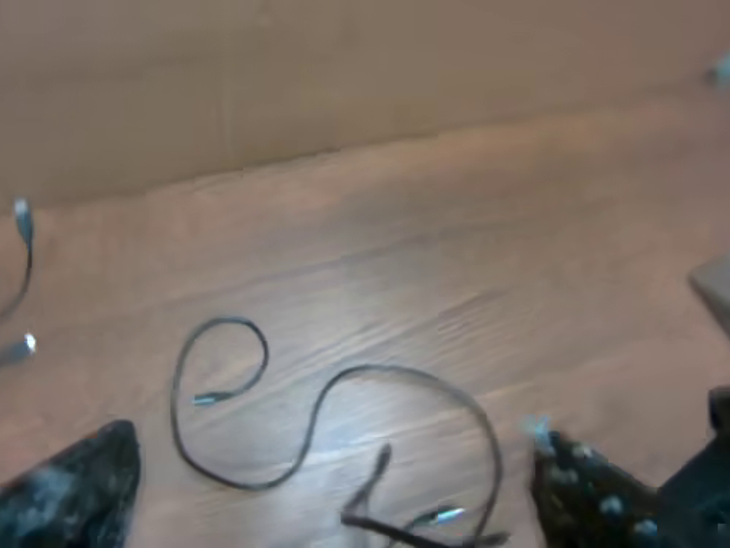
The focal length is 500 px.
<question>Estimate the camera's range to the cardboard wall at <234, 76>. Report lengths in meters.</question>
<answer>0.524 m.</answer>
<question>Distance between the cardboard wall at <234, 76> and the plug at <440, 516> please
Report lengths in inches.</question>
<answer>20.2 in.</answer>
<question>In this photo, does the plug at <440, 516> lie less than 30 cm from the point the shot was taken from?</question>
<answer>No.</answer>
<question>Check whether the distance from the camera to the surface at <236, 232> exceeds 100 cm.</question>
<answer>No.</answer>
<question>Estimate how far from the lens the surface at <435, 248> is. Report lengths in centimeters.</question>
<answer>65.2 cm.</answer>
